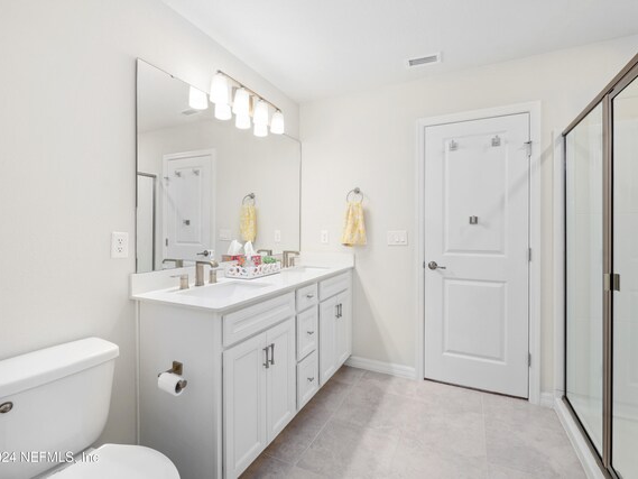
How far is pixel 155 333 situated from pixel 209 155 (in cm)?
108

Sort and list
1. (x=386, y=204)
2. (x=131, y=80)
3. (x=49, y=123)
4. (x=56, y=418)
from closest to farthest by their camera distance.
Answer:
1. (x=56, y=418)
2. (x=49, y=123)
3. (x=131, y=80)
4. (x=386, y=204)

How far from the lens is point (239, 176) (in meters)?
2.25

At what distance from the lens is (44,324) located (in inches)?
50.6

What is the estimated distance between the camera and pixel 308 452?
1.70m

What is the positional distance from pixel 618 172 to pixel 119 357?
241cm

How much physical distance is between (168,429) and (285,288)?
31.6 inches

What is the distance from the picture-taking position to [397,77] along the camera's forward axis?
2.45 metres

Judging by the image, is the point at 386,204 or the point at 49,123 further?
the point at 386,204

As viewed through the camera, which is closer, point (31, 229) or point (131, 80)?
point (31, 229)

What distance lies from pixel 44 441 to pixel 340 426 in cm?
140

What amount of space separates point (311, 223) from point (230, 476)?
1.91 meters

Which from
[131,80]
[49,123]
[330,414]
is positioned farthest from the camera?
[330,414]

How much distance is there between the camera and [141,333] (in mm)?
1562

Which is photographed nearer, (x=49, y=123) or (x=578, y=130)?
(x=49, y=123)

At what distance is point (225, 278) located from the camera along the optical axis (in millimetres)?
2094

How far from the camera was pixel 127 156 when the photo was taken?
1568mm

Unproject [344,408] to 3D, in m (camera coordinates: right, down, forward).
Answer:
(0.17, 1.12, 2.10)

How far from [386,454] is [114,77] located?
2280 millimetres

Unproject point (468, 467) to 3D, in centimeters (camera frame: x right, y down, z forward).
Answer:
(75, 114, 157)

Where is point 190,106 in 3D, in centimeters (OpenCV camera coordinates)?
(-73, -76, 186)

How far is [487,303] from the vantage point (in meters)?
2.23

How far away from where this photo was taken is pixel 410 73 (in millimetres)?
2377
